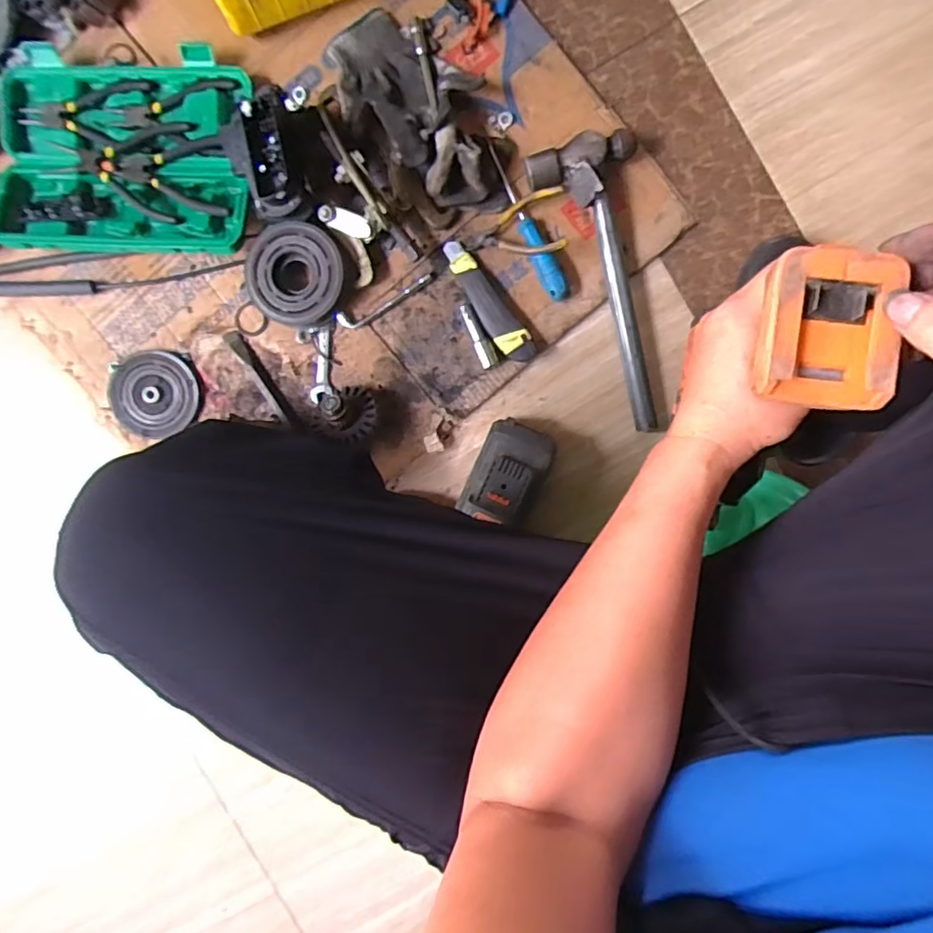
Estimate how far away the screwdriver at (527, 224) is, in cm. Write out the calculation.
Opposite edges: (488, 145), (565, 300)
True size across the line of sight ≈ 19.4 cm
Size in pixels = sqrt((565 - 488)^2 + (300 - 145)^2) = 173 px
Focal length ≈ 580 px
Distance from the camera = focal length * true size / size in pixels = 580 * 19.4 / 173 = 65.0 cm
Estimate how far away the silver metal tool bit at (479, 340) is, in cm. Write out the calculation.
Opposite edges: (463, 302), (493, 368)
True size across the line of sight ≈ 8.4 cm
Size in pixels = sqrt((493 - 463)^2 + (368 - 302)^2) = 72 px
Distance from the camera = focal length * true size / size in pixels = 580 * 8.4 / 72 = 67.7 cm
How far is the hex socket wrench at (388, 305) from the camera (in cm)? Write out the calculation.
Opposite edges: (336, 322), (436, 277)
True size across the line of sight ≈ 12.6 cm
Size in pixels = sqrt((436 - 336)^2 + (322 - 277)^2) = 110 px
Distance from the camera = focal length * true size / size in pixels = 580 * 12.6 / 110 = 66.4 cm
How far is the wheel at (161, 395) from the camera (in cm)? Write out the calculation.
Opposite edges: (107, 394), (204, 394)
True size across the line of sight ≈ 11.5 cm
Size in pixels = 204 - 107 = 97 px
Distance from the camera = focal length * true size / size in pixels = 580 * 11.5 / 97 = 68.8 cm
